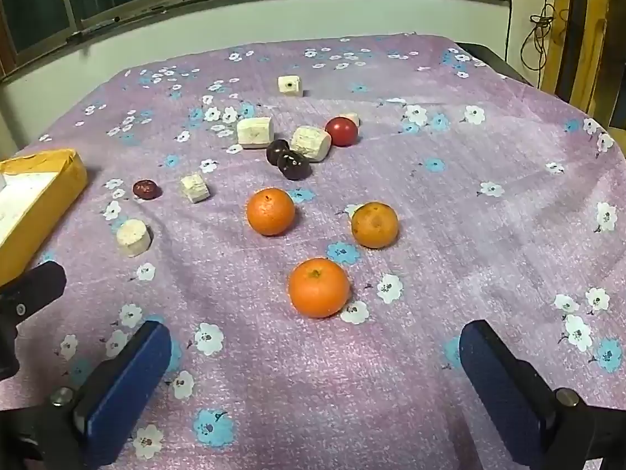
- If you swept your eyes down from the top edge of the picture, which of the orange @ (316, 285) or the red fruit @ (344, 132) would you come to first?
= the red fruit
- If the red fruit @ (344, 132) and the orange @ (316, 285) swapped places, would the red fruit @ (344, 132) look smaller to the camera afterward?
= no
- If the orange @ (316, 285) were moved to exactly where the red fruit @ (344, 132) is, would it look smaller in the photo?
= yes
